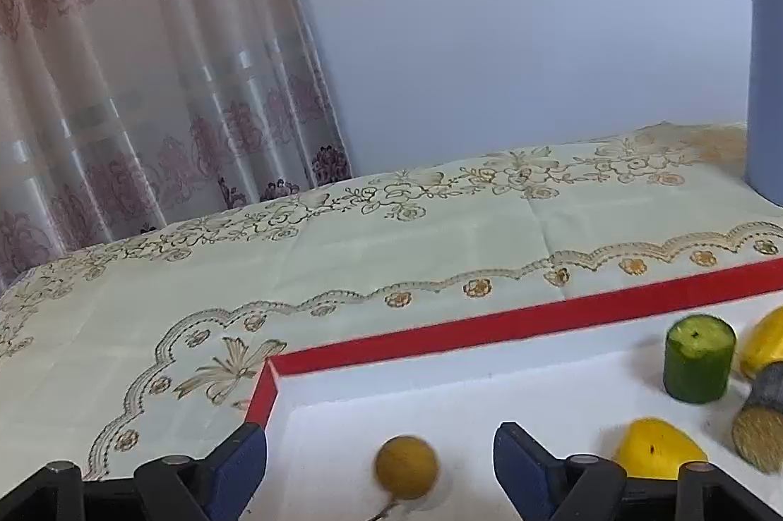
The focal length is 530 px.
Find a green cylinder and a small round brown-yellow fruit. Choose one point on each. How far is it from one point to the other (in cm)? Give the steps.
Green cylinder: at (701, 341), depth: about 19.9 cm
Small round brown-yellow fruit: at (407, 465), depth: about 20.5 cm
Difference in the image plane: about 13.7 cm
Depth difference = 20.5 - 19.9 = 0.6 cm
Distance = sqrt(difference in the image plane^2 + depth difference^2) = sqrt(13.7^2 + 0.6^2) = 13.7 cm
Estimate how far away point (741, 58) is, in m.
0.837
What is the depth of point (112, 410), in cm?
32.2
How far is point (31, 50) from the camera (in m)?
0.699
